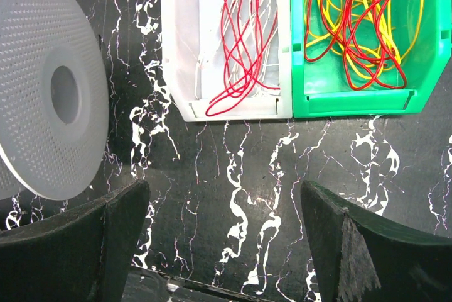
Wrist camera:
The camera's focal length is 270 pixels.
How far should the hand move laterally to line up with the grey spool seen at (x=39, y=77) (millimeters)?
147 mm left
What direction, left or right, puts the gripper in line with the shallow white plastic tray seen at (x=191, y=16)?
left
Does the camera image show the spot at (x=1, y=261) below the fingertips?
yes
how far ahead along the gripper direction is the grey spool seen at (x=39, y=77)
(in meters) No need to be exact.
around 0.10 m
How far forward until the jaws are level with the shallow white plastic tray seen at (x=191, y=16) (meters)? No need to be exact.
around 0.22 m
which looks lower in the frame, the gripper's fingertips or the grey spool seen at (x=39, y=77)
the gripper's fingertips
